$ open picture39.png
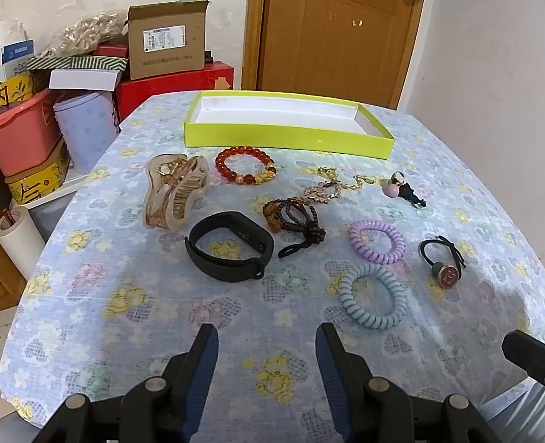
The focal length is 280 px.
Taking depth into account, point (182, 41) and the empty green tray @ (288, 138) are 68.2 centimetres apart.
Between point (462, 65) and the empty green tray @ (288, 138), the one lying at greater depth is point (462, 65).
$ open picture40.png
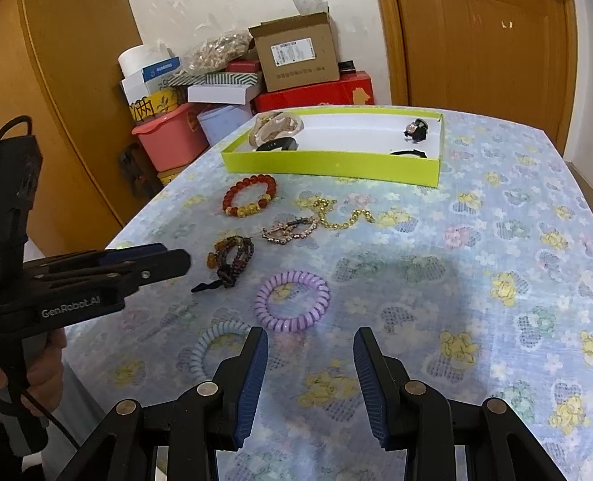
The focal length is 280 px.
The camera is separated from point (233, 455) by 12.4 centimetres.
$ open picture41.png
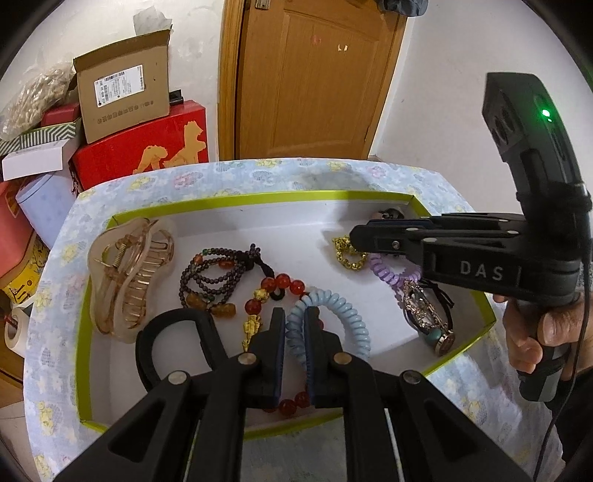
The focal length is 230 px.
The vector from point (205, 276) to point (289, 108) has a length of 87.2 centimetres.
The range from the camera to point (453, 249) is 7.5 centimetres.
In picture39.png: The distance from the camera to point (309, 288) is 19.5 centimetres.
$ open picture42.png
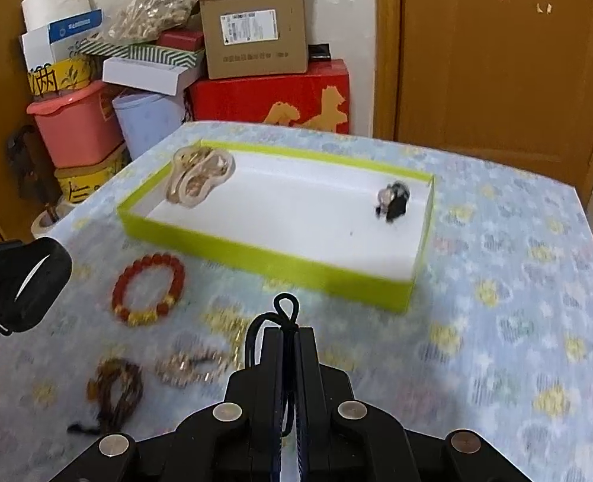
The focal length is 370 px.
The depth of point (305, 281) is 27.9 centimetres.
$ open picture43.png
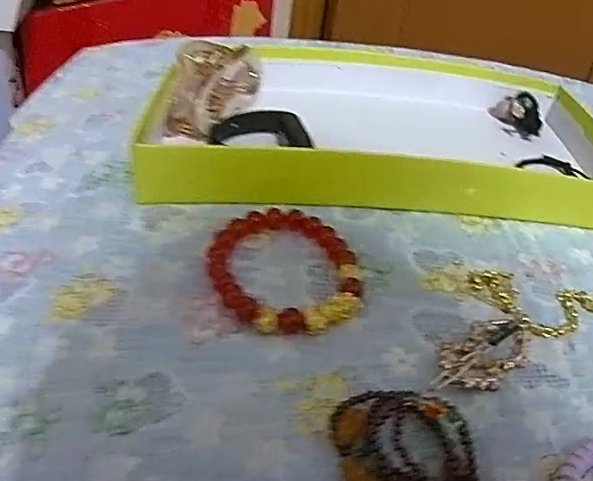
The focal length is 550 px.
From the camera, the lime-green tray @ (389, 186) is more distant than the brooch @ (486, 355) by 6.5 centimetres.
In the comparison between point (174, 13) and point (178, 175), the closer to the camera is point (178, 175).
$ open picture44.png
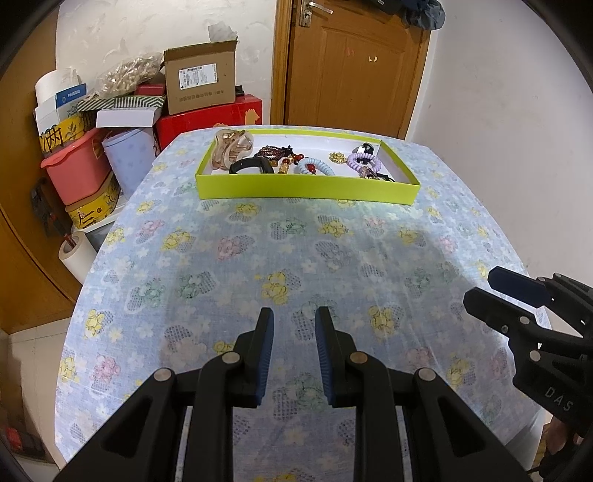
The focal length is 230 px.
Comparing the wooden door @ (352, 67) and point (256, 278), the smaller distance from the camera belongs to point (256, 278).
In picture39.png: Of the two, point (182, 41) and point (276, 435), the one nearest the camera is point (276, 435).
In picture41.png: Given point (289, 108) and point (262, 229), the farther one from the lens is point (289, 108).
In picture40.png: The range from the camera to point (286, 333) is 18.0 centimetres.
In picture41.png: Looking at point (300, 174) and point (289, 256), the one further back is point (300, 174).
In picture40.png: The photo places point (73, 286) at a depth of 9.9 centimetres.
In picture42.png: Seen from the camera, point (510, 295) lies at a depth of 26.3 centimetres.
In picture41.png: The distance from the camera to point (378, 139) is 123.6 centimetres.
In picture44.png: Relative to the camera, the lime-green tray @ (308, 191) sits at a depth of 25.6 centimetres.
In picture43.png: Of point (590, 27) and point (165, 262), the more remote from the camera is point (590, 27).
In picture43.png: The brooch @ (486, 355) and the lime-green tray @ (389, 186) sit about 10.2 centimetres from each other.
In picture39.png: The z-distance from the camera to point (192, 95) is 51.2 centimetres.
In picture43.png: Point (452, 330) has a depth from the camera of 21.2 centimetres.
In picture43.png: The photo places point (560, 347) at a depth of 20.8 centimetres.
